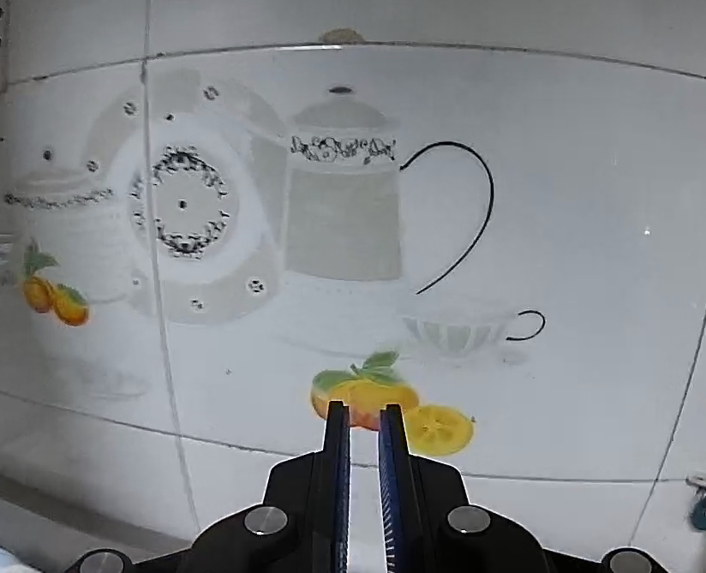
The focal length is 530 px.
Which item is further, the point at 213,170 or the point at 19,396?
the point at 19,396

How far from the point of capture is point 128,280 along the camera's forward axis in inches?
12.58

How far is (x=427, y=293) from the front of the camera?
28.5cm

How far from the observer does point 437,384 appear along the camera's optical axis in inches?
11.86

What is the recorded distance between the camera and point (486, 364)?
0.291m

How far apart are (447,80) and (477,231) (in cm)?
8.0

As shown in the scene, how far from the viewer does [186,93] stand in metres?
0.274

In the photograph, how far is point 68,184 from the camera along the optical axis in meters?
0.307

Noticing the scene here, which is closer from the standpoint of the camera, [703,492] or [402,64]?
[402,64]

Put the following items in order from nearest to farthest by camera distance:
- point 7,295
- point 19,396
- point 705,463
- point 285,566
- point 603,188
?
point 285,566, point 603,188, point 705,463, point 7,295, point 19,396

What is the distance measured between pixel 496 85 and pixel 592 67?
5.2cm

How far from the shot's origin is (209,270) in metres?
0.306

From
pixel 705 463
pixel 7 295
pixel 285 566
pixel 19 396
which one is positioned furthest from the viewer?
pixel 19 396

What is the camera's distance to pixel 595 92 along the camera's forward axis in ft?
0.769

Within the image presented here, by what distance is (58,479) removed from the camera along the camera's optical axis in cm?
40.5

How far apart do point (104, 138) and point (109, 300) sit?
107 mm

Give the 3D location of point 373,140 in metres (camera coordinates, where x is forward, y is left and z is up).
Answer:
(0.265, -0.011, 0.075)

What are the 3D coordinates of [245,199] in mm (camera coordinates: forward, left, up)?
(288, 60, 48)

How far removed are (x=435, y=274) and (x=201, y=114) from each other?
157 millimetres

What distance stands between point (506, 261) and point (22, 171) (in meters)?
0.322

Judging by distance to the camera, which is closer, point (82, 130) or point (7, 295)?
point (82, 130)

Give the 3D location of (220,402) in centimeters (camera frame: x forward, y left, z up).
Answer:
(33.5, 8.7, -7.6)

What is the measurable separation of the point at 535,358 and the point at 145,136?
0.261 metres
